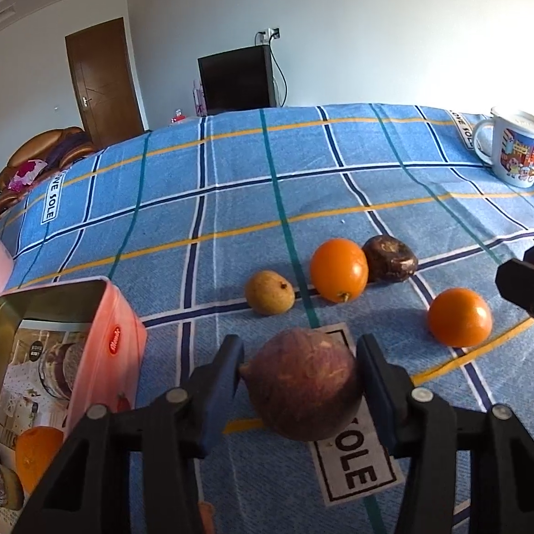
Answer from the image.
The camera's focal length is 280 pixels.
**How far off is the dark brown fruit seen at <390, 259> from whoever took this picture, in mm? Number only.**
168

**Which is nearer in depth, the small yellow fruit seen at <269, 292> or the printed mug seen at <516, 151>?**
small yellow fruit

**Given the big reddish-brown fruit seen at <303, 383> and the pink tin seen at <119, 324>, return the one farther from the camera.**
pink tin

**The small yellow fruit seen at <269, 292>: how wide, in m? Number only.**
0.029

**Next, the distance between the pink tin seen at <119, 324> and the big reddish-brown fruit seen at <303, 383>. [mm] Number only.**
110

